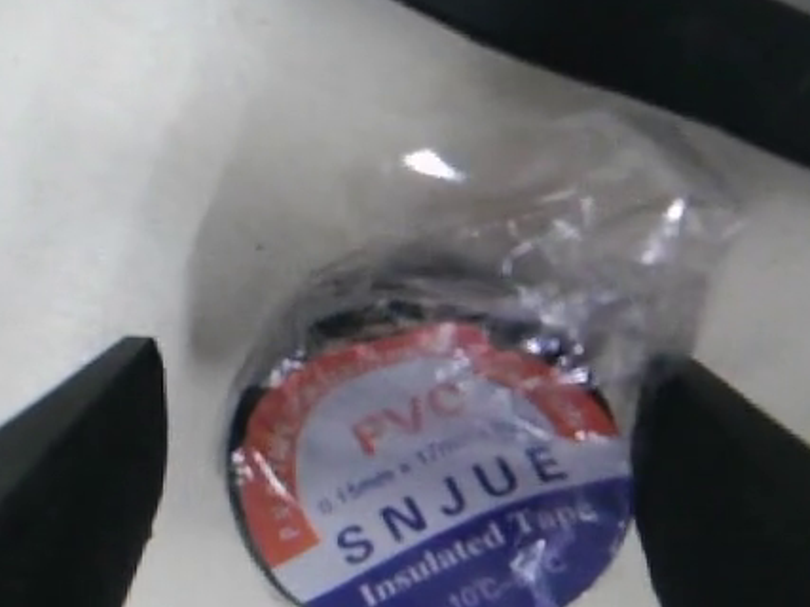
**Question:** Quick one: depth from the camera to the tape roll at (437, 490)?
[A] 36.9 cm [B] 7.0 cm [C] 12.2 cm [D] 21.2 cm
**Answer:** [C]

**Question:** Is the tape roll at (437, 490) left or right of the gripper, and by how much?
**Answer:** 0.6 cm to the right.

